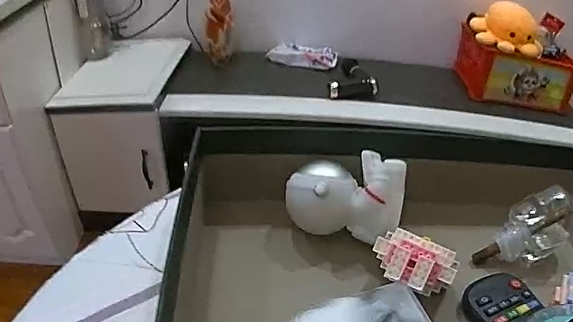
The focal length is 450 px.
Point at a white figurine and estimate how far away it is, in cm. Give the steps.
Location: (323, 195)
Edges: (287, 182), (402, 204)
Span in pixels = √((402 − 287)² + (204 − 182)²) = 117 px
True span ≈ 6.5 cm
Depth = focal length × true span ÷ span in pixels = 450 × 6.5 ÷ 117 = 25.0 cm
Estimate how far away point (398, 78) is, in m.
1.177
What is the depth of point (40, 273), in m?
1.108
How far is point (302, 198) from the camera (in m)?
0.247
